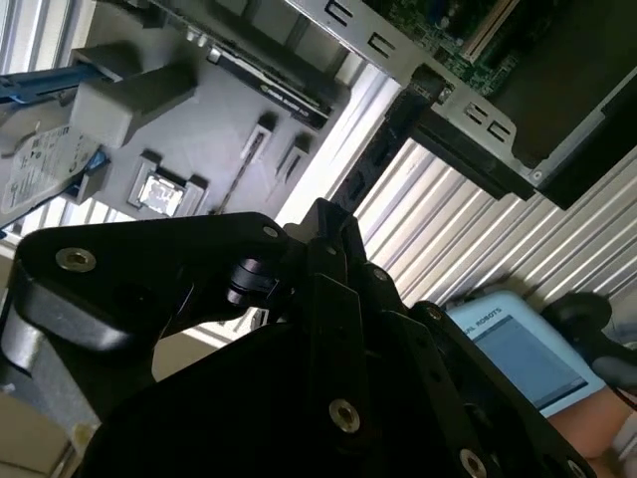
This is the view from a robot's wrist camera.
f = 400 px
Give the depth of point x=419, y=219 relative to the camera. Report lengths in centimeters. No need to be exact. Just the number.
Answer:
40
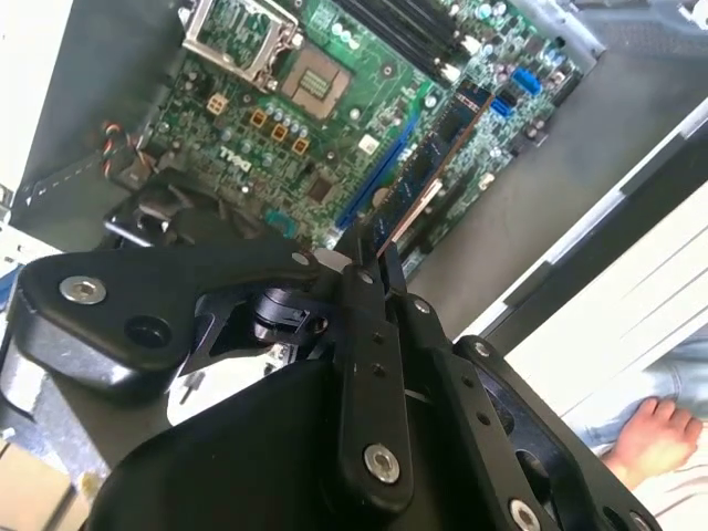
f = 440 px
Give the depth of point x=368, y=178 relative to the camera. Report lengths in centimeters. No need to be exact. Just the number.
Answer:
35
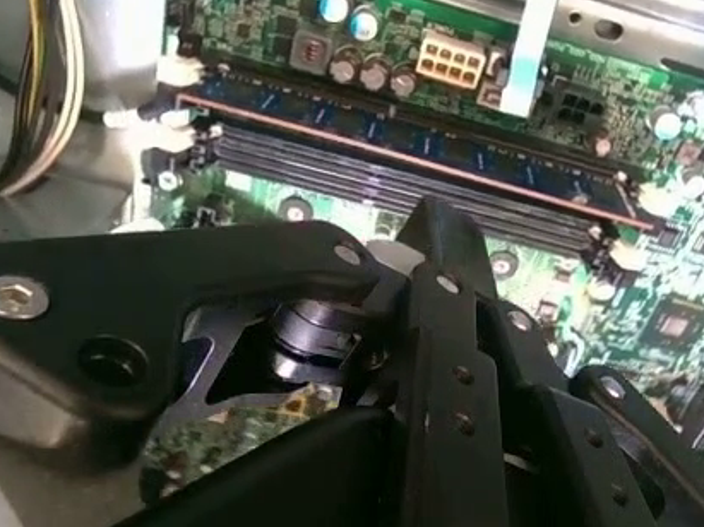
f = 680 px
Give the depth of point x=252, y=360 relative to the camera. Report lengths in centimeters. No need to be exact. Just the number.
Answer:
11
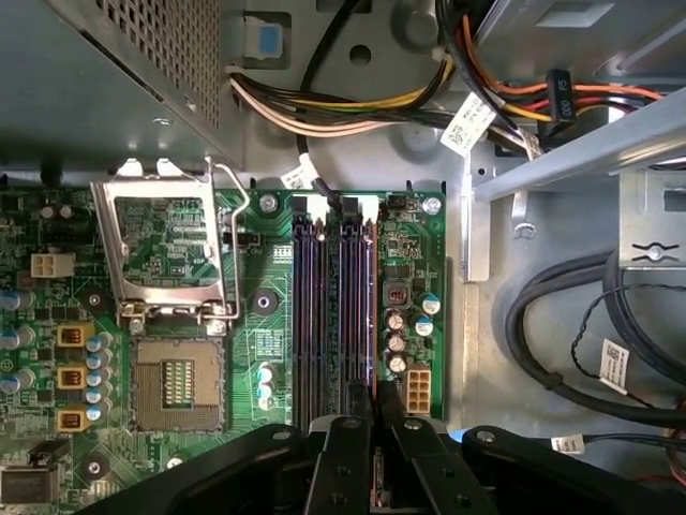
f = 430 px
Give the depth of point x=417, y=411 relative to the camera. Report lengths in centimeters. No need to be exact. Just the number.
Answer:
18
